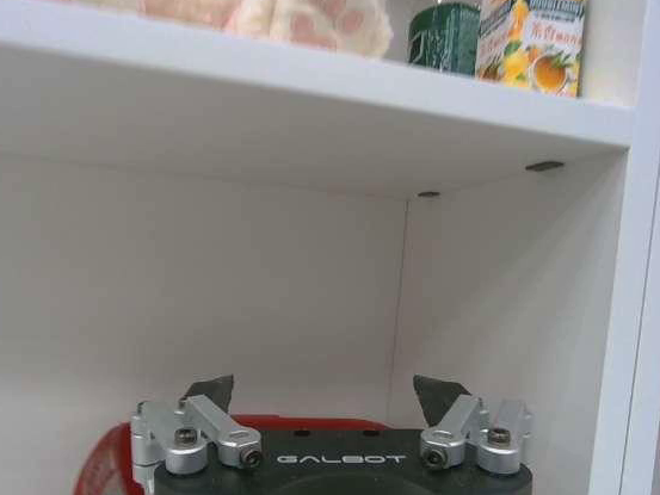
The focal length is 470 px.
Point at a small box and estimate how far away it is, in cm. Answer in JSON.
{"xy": [531, 30], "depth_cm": 23.8}
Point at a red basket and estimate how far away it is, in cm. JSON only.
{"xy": [110, 457], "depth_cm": 34.7}
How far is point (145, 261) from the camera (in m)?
0.398
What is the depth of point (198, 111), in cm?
21.7
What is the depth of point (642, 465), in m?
0.232
